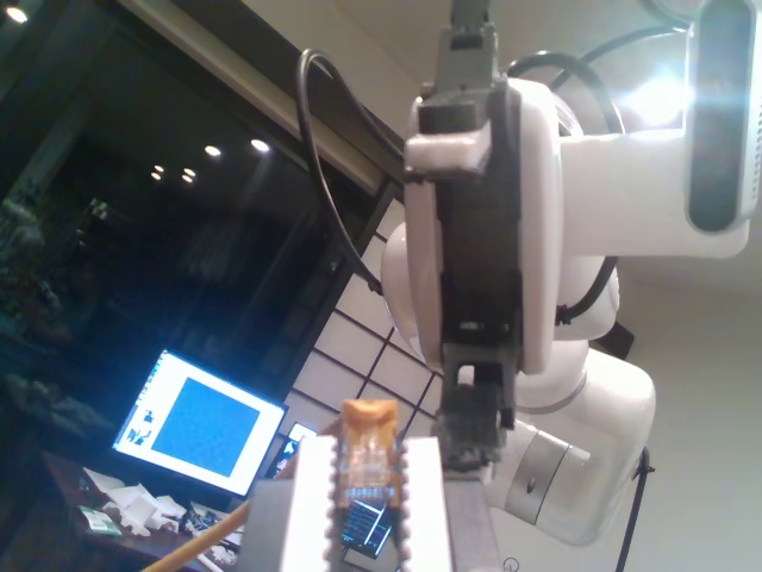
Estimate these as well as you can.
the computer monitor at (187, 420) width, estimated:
13.2 in
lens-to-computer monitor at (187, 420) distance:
95.8 in
